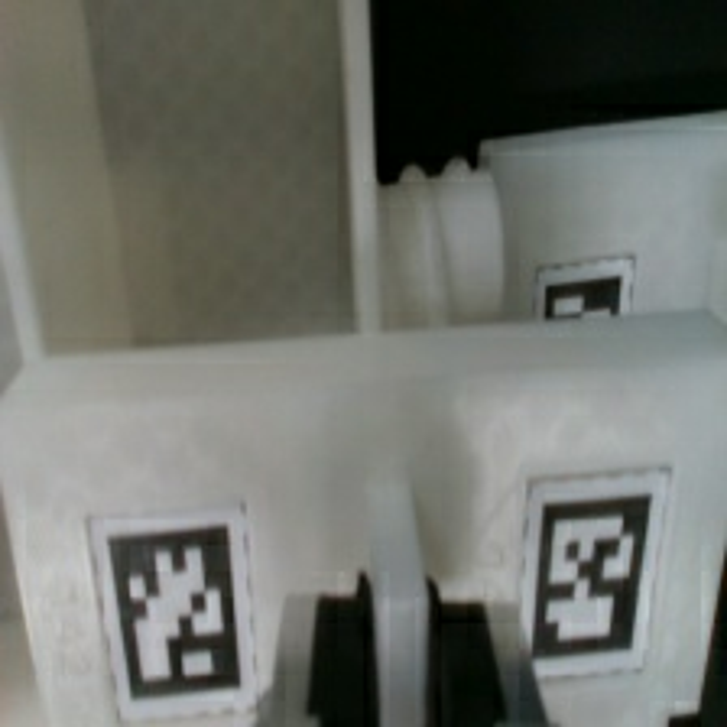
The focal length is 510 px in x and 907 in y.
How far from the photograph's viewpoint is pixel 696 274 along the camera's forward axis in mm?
137

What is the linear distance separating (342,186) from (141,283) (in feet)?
0.179

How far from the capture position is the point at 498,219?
0.103 metres

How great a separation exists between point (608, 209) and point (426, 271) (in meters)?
0.060

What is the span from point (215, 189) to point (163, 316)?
24mm

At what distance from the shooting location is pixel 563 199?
5.13 inches

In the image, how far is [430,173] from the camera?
5.39 inches

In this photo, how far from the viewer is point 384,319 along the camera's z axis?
0.334ft

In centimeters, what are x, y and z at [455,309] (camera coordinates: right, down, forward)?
(1.8, -0.6, 10.5)

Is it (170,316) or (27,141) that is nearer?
(27,141)

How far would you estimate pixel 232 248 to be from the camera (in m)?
0.136

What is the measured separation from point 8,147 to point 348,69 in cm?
5.9

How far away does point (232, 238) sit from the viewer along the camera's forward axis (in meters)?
0.136

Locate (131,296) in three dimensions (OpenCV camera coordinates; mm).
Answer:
(-62, -9, 135)

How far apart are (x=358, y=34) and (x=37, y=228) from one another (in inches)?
2.47

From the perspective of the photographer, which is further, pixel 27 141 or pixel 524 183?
pixel 524 183

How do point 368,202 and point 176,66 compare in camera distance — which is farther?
point 176,66

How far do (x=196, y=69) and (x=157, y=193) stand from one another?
2.1 centimetres

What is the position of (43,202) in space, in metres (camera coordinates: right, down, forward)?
(-0.062, -0.017, 0.098)

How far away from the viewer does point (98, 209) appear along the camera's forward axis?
123 millimetres

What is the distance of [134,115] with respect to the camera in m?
0.126
